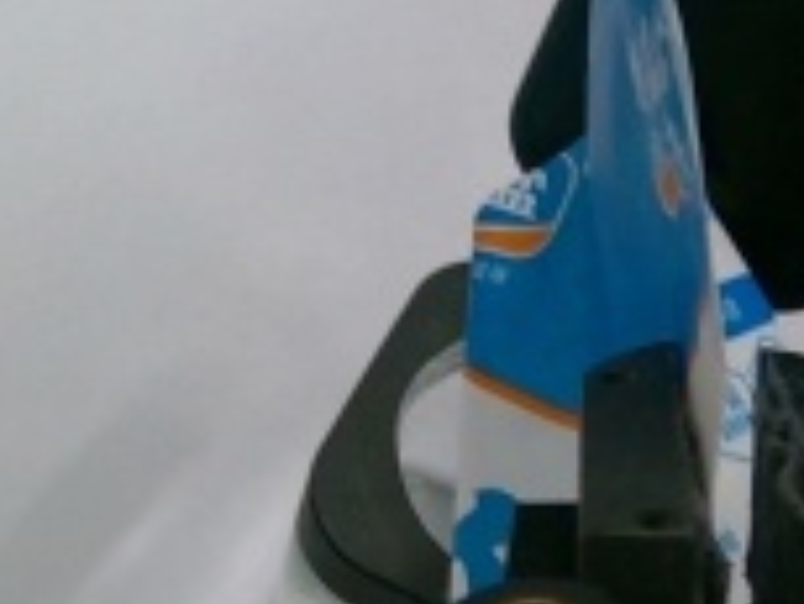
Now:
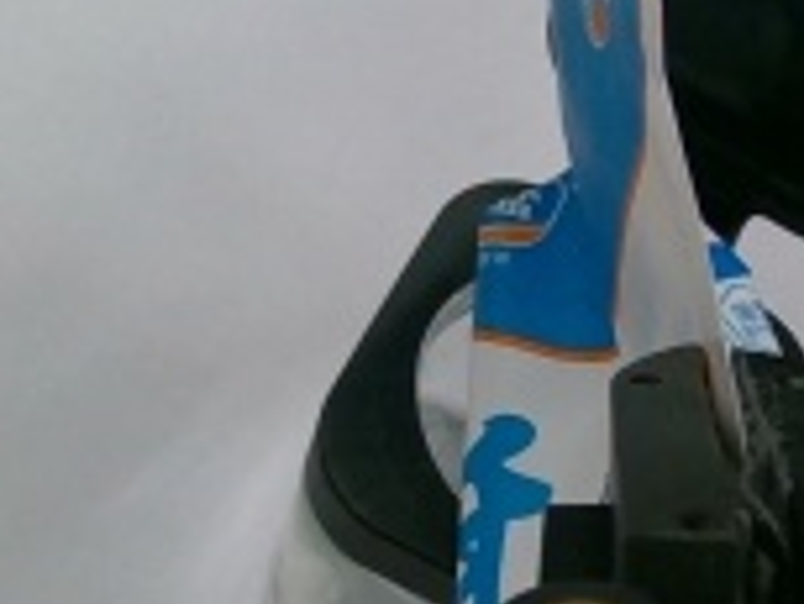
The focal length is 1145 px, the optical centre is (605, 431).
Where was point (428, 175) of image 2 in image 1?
[403, 258]
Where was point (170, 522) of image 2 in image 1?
[169, 582]
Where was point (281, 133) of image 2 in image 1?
[268, 225]
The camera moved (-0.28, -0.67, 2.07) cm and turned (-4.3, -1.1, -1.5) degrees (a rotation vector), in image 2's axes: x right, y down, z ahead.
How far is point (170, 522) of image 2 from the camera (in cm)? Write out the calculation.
Same point in image 1: (169, 582)
Lens distortion: small
With the camera's turn undone = (169, 582) rotated by (4.3, 1.1, 1.5) degrees = (194, 484)
Parallax in y = 484 - 522 = -38 px
Pixels from centre = 484 - 431 = 53 px
Depth = (focal length * move down - pixels from centre * move ahead) / parallax = (1145 * (-0.67) - 53 * 2.07) / (-38) = (-767.15 - 109.71) / (-38) = -876.86 / (-38) = 23.1 cm
